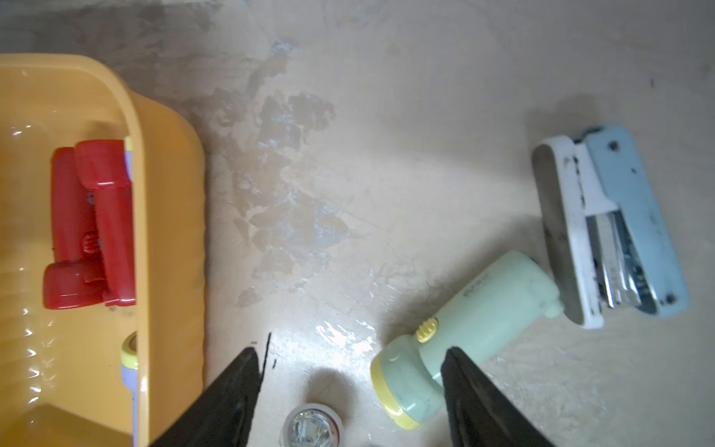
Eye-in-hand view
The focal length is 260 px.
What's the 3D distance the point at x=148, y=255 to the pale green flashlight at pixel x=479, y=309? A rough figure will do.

0.20 m

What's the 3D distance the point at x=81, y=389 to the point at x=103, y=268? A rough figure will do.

0.16 m

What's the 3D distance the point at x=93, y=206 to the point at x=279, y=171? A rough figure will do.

0.16 m

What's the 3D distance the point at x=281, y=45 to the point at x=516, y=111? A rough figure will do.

0.17 m

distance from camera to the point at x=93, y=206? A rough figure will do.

0.21 m

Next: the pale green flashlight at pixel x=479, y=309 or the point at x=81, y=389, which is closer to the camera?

the pale green flashlight at pixel x=479, y=309

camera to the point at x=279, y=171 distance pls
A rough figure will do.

0.21 m

